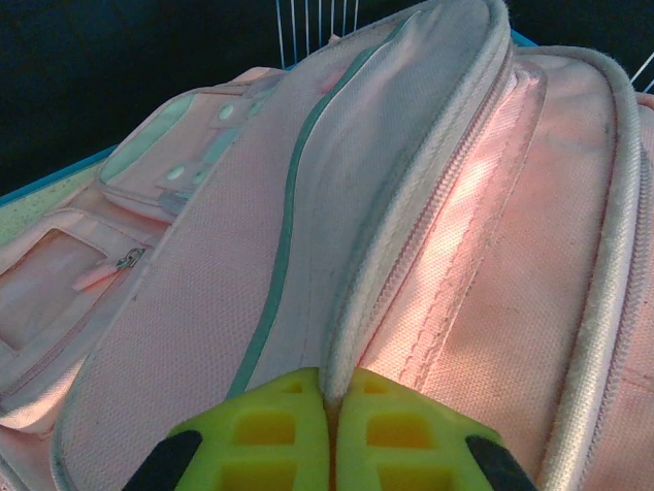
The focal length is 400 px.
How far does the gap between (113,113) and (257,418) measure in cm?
40.5

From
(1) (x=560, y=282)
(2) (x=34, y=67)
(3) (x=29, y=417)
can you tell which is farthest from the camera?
(2) (x=34, y=67)

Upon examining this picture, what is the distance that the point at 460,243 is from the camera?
0.114m

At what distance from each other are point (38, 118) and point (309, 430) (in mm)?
406

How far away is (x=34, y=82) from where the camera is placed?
32.8 cm

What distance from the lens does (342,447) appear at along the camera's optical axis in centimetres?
6.0

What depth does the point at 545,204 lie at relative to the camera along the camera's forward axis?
0.412 ft

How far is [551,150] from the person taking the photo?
0.435 feet

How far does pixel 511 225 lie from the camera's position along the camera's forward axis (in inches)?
4.94

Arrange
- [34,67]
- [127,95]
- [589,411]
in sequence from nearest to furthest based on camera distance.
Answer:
[589,411] < [34,67] < [127,95]

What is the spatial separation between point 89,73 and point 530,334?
15.69 inches

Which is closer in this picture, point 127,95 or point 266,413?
point 266,413

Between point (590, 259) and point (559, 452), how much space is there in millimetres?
53

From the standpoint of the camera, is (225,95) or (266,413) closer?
(266,413)

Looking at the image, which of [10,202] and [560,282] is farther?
[10,202]

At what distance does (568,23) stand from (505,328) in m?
0.523

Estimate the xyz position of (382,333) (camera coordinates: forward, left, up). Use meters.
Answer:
(0.095, -0.013, -0.021)

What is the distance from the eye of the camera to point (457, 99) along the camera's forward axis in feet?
0.342

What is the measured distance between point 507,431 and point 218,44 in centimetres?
42.4

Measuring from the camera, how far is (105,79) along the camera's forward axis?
36.1 cm

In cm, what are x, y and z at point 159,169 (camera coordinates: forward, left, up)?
(31.7, 13.3, 6.0)

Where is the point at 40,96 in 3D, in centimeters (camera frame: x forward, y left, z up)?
(33.8, 24.4, 12.7)

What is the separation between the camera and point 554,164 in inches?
5.13
